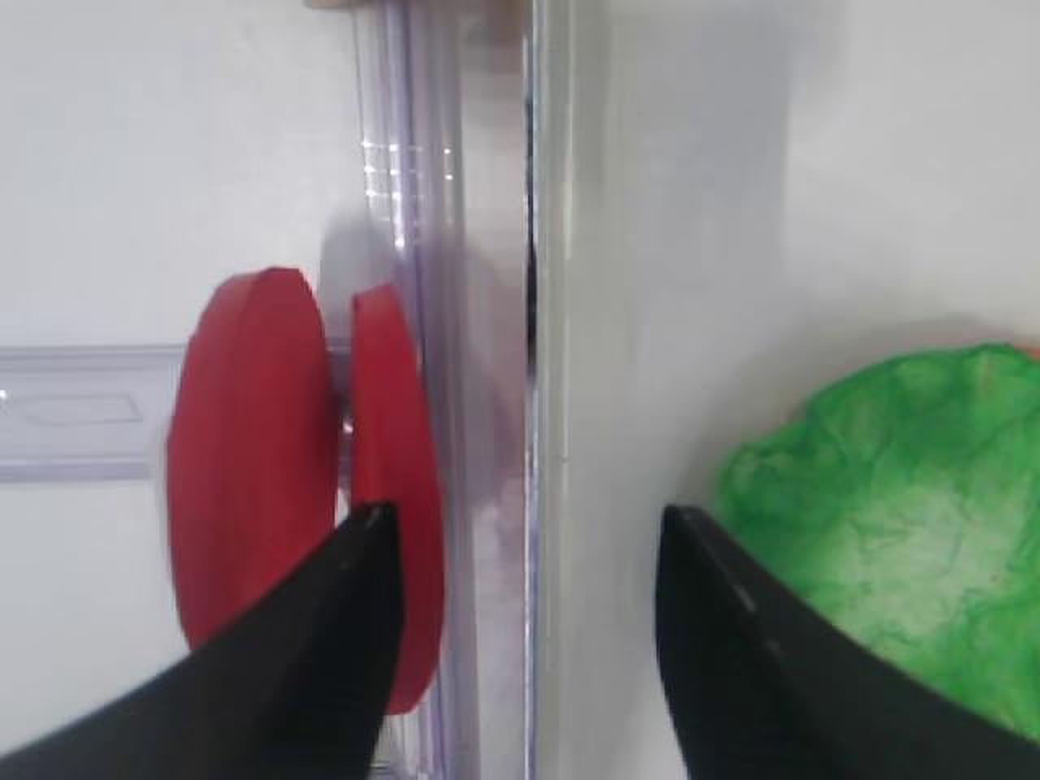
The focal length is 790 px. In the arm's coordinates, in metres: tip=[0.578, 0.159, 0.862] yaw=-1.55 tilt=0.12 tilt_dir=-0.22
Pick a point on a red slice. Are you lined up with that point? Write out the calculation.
Red slice: at (392, 462)
Going straight down, the gripper lands at: (513, 388)
Offset right in the picture ≈ -0.021 m
Offset up in the picture ≈ 0.010 m (measured parallel to the ground, though from here the point appears below the landing spot)
Picture right, in the arm's axes = (cos(yaw), sin(yaw)) = (cos(-1.55), sin(-1.55)) = (0.021, -1.000)
Picture up, in the arm's axes = (-sin(yaw), cos(yaw)) = (1.000, 0.021)
Move = offset right × picture right + offset up × picture up = -0.021 × (0.021, -1.000) + 0.010 × (1.000, 0.021) = (0.010, 0.021) m
Target = tip + move = (0.578, 0.159) + (0.010, 0.021) = (0.588, 0.180) m
Length of the move = √(0.010² + 0.021²) = 0.023 m
Lined up (within 0.02 m)? 0.023 ≥ 0.02, so no
